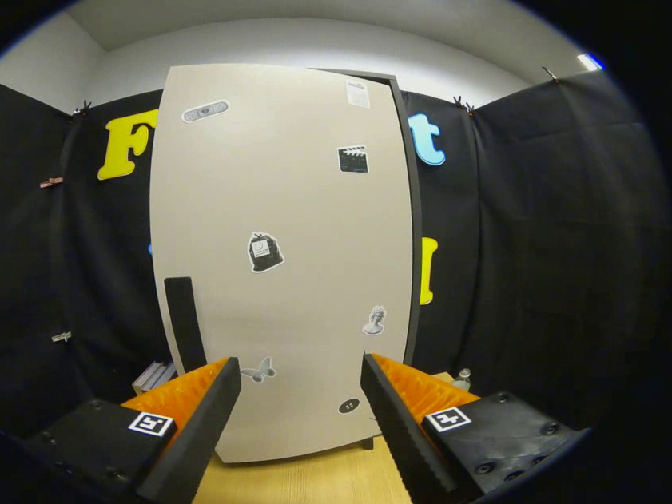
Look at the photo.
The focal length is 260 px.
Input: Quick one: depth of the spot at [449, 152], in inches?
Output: Estimated at 38.8 in.
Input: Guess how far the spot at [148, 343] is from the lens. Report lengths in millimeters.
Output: About 697 mm from the camera.
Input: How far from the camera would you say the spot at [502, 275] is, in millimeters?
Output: Approximately 913 mm.
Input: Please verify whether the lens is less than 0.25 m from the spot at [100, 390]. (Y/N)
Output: N.
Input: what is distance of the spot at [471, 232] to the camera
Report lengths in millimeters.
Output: Roughly 1022 mm from the viewpoint.
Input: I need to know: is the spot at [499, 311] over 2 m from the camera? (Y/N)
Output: N.
